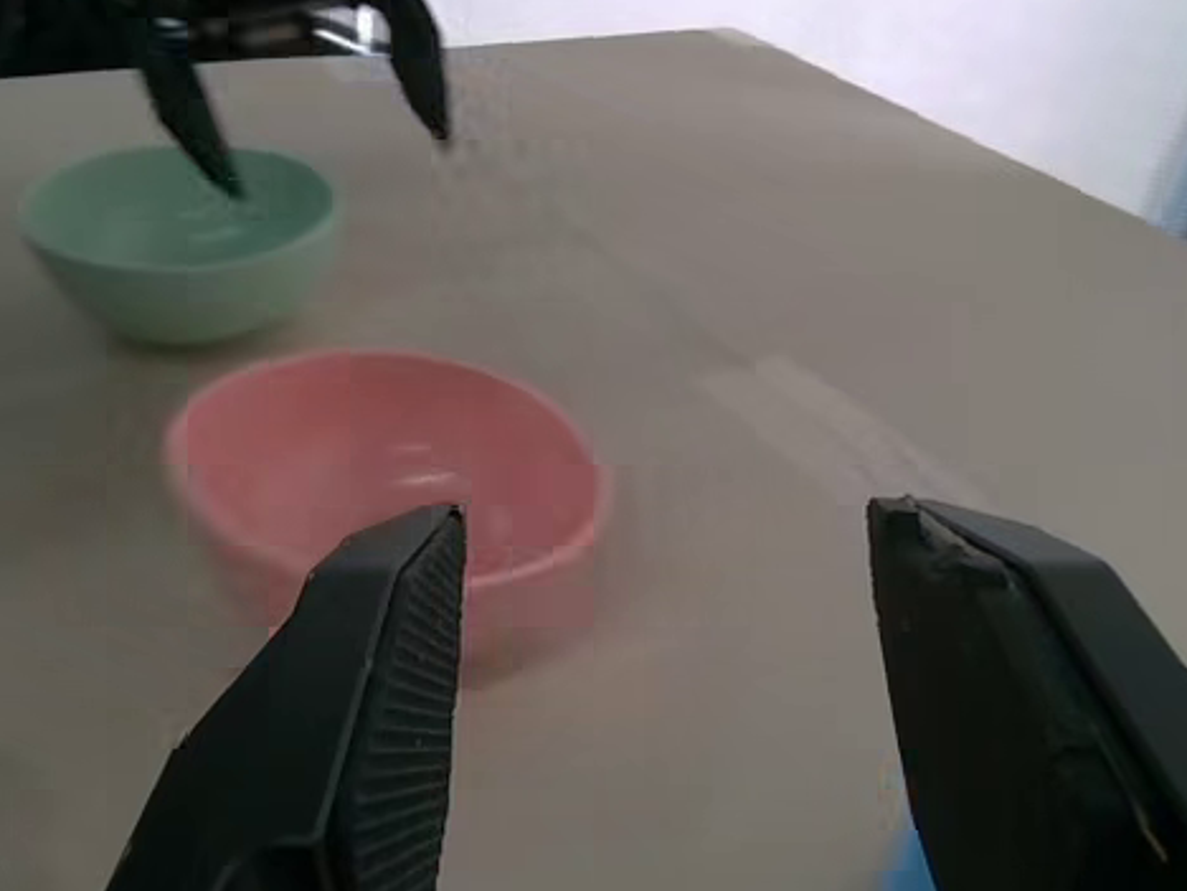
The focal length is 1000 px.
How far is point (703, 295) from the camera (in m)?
0.510
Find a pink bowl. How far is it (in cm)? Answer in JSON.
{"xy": [298, 450], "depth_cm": 32.8}
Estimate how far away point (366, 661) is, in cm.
6.9
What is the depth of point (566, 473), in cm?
32.8
